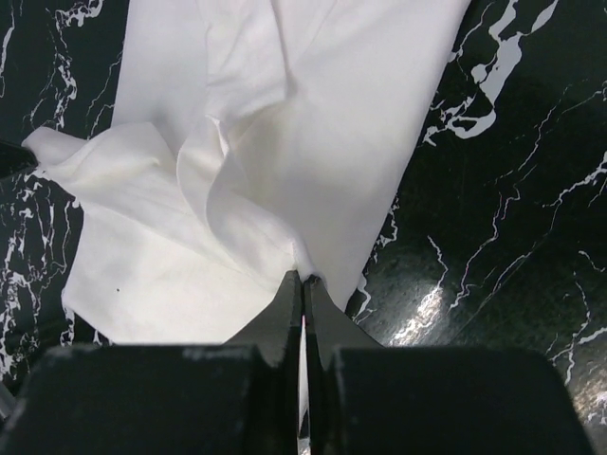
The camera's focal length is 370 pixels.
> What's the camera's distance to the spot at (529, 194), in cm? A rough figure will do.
18 cm or so.
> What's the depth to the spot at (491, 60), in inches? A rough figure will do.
Around 7 in.
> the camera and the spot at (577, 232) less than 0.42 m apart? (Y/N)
Y
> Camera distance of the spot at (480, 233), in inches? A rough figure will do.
Somewhere near 8 in.
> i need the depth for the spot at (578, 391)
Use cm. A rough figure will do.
That's 18 cm.
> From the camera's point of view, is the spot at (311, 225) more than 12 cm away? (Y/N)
Y
